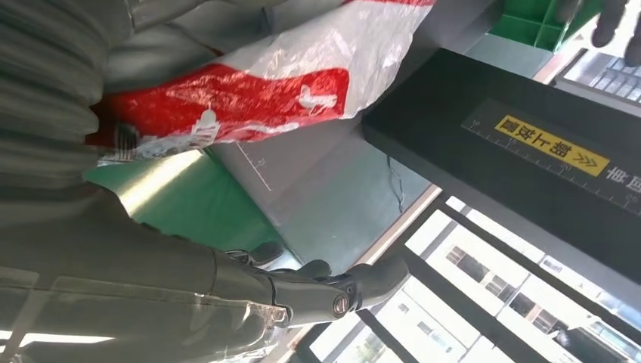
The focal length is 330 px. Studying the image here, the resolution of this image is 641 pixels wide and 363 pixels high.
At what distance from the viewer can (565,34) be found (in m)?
0.378

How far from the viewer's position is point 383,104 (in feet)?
1.184
